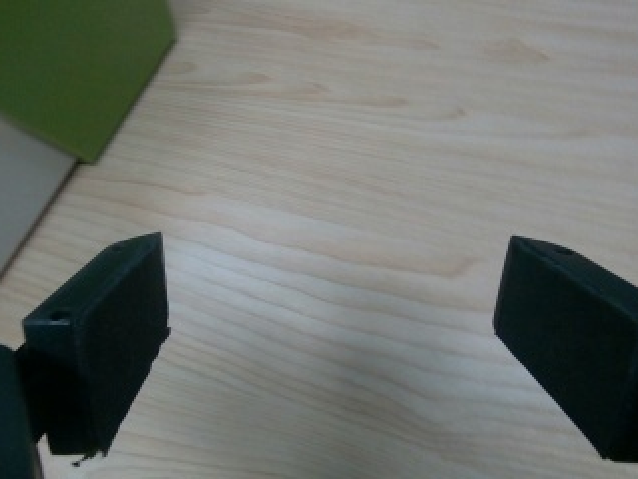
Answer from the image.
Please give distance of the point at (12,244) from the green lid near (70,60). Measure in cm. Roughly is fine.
9 centimetres
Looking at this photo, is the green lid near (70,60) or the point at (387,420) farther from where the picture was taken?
the green lid near (70,60)
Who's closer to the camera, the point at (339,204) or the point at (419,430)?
the point at (419,430)
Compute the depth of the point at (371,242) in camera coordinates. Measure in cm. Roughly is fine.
20 centimetres
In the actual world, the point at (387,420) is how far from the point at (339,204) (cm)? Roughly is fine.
10 centimetres
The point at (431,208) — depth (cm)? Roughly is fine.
22 centimetres
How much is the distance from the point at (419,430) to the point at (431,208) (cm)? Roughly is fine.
10 centimetres
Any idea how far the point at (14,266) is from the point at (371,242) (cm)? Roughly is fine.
17 centimetres
